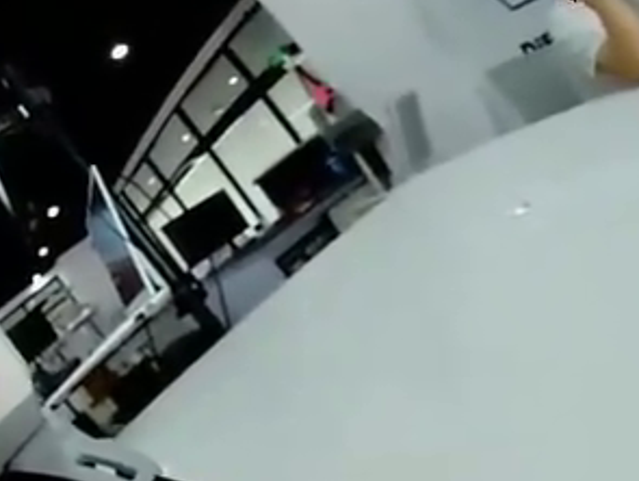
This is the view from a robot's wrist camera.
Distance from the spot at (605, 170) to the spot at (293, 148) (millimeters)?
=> 3494 millimeters
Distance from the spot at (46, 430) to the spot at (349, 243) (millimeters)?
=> 686 millimeters
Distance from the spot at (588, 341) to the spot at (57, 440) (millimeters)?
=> 247 millimeters
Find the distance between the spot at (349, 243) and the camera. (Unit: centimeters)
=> 81.6 centimeters
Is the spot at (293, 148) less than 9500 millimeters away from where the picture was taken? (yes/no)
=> Yes
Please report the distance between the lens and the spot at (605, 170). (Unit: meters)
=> 0.412 meters
